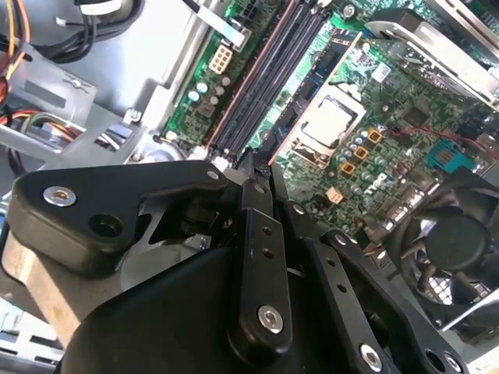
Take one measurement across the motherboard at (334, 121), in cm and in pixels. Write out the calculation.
Actual size ≈ 27.7 cm
Edges: (168, 121), (493, 121)
Size in pixels = 493 - 168 = 325 px
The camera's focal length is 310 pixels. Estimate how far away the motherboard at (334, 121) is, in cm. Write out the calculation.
Depth = focal length × actual size / size in pixels = 310 × 27.7 / 325 = 26.4 cm
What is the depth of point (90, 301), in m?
0.063
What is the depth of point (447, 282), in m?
0.213
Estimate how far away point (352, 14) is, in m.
0.232
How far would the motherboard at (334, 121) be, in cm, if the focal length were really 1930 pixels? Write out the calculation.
Depth = focal length × actual size / size in pixels = 1930 × 27.7 / 325 = 164.5 cm
